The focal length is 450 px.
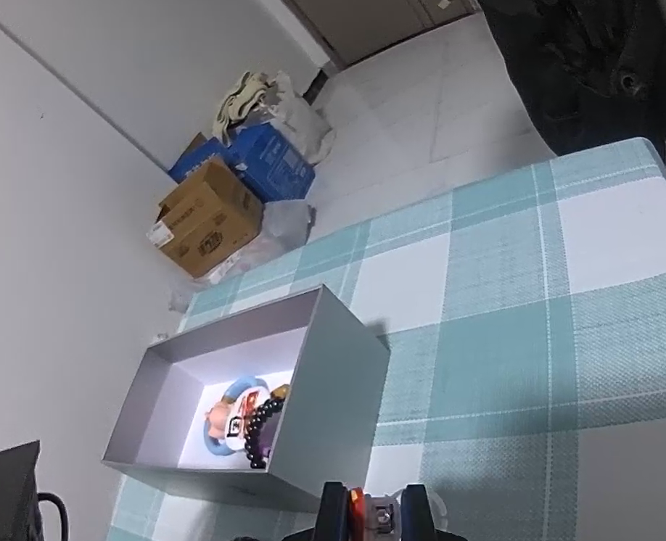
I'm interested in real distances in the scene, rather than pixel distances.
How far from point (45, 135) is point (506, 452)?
54.82 inches

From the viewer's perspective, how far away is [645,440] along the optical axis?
0.431 feet

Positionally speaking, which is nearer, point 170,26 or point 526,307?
point 526,307

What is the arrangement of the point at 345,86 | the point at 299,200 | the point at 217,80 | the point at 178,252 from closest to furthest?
the point at 178,252
the point at 299,200
the point at 217,80
the point at 345,86

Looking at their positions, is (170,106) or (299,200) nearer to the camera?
(299,200)

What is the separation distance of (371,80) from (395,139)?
30.95 inches

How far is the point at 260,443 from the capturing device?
23.2 cm

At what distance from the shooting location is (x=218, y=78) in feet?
5.805

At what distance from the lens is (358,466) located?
0.661ft

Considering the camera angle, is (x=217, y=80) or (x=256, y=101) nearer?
(x=256, y=101)

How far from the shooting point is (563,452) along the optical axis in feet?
0.495

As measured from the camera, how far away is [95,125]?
1.236 m

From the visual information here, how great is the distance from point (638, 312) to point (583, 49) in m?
0.270

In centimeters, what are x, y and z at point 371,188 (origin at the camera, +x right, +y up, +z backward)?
(10.8, 24.7, -131.4)

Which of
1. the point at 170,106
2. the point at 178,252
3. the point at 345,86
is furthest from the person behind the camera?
the point at 345,86

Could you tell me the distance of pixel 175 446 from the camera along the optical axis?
0.313 meters

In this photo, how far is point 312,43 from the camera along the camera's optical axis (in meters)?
2.380

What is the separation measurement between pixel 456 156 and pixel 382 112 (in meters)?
0.611

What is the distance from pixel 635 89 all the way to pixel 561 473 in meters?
0.326

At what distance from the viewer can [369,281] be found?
309 mm

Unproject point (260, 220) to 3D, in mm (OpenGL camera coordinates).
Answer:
(-210, 149, -1286)

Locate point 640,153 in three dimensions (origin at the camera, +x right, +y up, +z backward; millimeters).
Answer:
(187, 87, -229)

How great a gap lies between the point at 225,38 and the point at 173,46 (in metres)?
0.349
